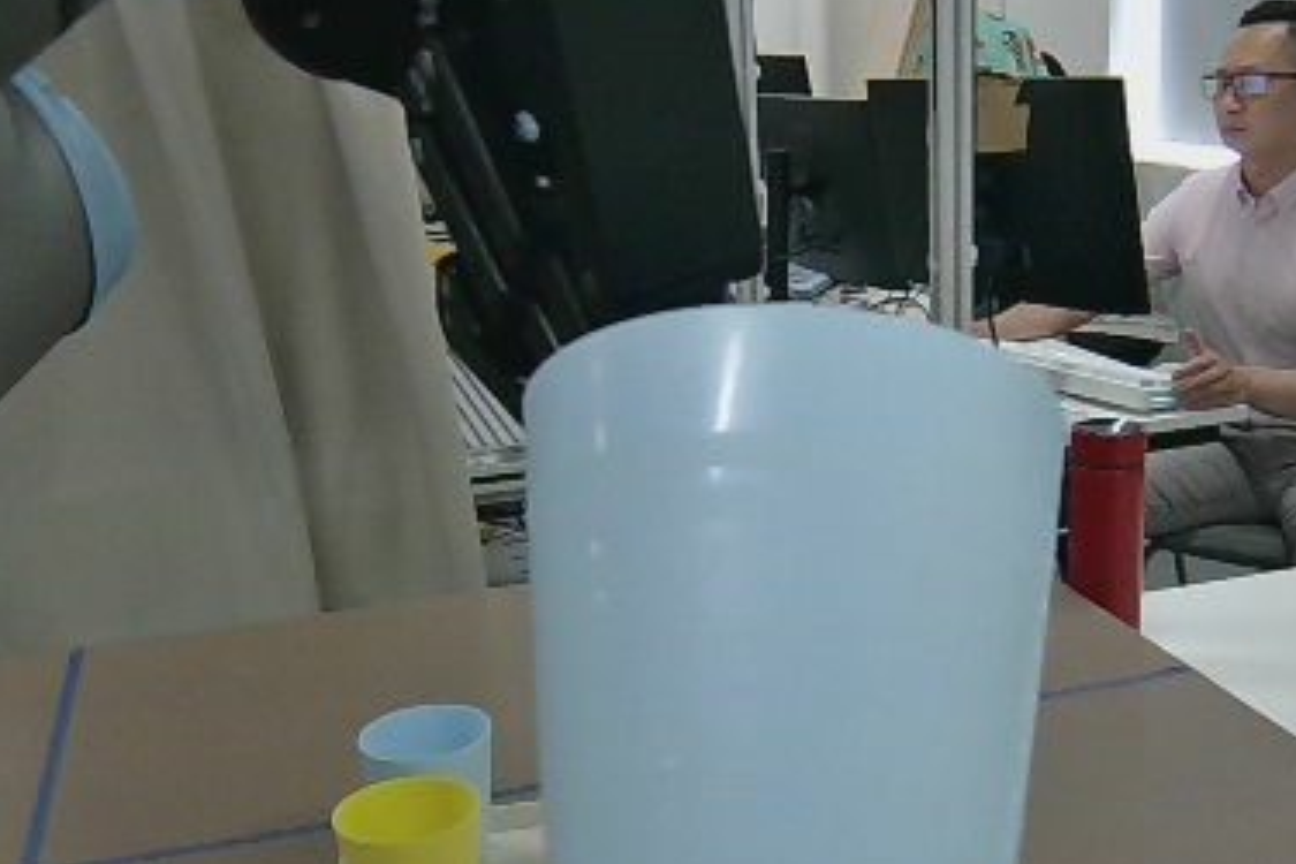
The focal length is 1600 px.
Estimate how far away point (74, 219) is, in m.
0.535
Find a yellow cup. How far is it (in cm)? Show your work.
Position in the image: (406, 831)
Opposite edges: (338, 852), (477, 857)
Apparent span = sqrt((477 - 338)^2 + (857 - 852)^2) = 139 px
Real span ≈ 7.0 cm
Depth = focal length * real span / apparent span = 1600 * 7.0 / 139 = 80.6 cm
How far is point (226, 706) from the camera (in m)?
1.186
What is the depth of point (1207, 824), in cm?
95.8
